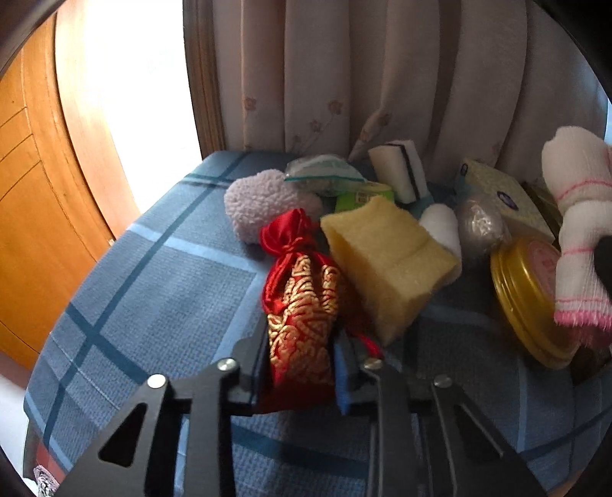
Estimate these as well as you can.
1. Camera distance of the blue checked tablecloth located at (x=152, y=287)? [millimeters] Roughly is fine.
Approximately 152 millimeters.
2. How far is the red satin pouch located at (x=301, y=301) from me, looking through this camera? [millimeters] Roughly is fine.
Approximately 101 millimeters.
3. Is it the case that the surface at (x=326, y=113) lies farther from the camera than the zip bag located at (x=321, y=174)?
Yes.
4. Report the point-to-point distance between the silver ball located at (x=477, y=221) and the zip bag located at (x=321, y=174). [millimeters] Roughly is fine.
Approximately 127 millimeters.
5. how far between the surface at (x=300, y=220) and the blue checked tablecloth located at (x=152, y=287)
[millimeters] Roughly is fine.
Approximately 121 millimeters.
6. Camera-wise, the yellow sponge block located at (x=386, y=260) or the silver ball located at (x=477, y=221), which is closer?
The yellow sponge block.
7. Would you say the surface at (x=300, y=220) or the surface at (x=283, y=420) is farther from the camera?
The surface at (x=300, y=220).
